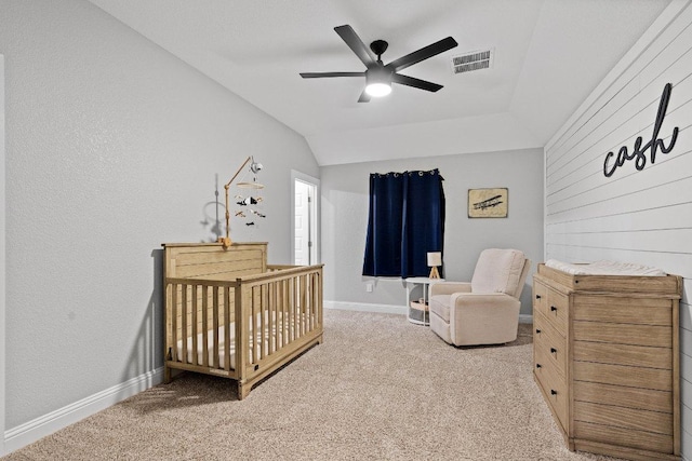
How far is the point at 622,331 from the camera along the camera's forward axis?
1.71m

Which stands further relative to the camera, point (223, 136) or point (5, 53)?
point (223, 136)

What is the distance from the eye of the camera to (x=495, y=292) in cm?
362

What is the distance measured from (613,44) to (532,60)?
0.61m

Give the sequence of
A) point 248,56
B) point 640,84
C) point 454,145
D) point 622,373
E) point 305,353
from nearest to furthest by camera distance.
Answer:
point 622,373 → point 640,84 → point 248,56 → point 305,353 → point 454,145

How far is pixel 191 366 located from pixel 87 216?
1197 millimetres

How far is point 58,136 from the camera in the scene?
6.47ft

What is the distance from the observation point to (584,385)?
177cm

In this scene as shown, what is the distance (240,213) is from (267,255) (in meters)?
0.69

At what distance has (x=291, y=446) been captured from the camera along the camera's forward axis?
70.6 inches

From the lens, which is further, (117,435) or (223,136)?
(223,136)

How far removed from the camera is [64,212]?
199cm

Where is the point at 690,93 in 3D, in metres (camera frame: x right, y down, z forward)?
(1.54, -0.61, 1.58)

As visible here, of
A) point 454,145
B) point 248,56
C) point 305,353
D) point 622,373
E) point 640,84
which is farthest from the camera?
point 454,145

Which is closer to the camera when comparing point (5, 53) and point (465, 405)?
point (5, 53)

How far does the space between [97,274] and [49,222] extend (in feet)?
1.33

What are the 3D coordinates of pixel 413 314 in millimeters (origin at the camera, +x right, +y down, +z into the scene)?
(861, 1074, 4500)

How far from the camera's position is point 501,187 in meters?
4.46

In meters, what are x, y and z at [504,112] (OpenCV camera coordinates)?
(1.76, -1.31, 3.92)

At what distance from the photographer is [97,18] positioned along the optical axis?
7.14 ft

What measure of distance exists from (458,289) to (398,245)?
1.08 meters

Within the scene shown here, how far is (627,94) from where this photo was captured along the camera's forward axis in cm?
218

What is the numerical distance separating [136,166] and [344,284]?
3.30m
